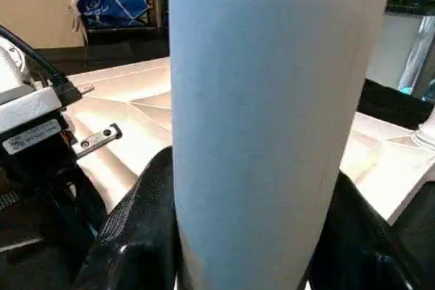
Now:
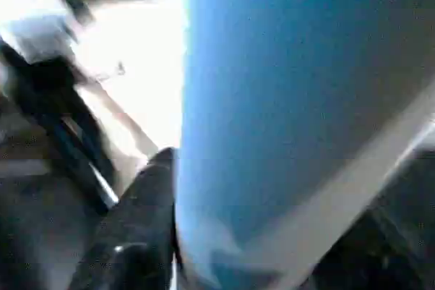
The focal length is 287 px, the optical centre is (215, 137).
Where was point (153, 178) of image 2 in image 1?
on the gripper
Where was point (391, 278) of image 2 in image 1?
on the gripper
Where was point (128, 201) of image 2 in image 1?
on the gripper
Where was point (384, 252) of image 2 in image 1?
on the gripper
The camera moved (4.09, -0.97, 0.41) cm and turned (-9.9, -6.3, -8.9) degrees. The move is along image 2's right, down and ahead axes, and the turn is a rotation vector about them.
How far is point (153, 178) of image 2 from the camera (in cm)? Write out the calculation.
Same point in image 1: it moves with the camera, so can't triangulate
Depth ≈ 7.9 cm
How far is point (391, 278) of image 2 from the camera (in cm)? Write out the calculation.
Same point in image 1: it moves with the camera, so can't triangulate
Depth ≈ 5.9 cm
